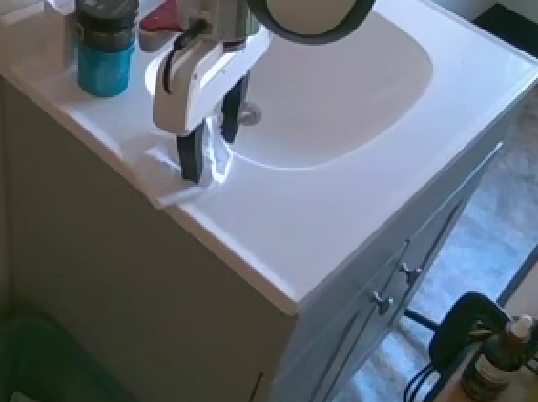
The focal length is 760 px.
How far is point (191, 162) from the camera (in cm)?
78.6
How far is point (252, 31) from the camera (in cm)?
70.8
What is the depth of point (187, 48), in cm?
68.5
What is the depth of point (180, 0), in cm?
70.6
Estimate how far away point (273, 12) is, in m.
0.58
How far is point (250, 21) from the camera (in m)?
0.70
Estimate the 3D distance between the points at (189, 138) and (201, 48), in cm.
10.5
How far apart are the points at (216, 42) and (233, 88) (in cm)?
12.7
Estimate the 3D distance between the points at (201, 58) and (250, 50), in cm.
11.9
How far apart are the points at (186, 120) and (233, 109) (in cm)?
15.4
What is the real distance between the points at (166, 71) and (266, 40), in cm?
19.1
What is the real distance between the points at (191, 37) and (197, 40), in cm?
1.6
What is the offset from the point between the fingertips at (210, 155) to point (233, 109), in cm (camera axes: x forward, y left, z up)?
0.2, -2.6, 5.1
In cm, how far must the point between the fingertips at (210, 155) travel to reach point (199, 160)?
5.7
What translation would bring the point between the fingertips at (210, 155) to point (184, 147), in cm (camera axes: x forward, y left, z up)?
-6.6, 2.9, 1.0
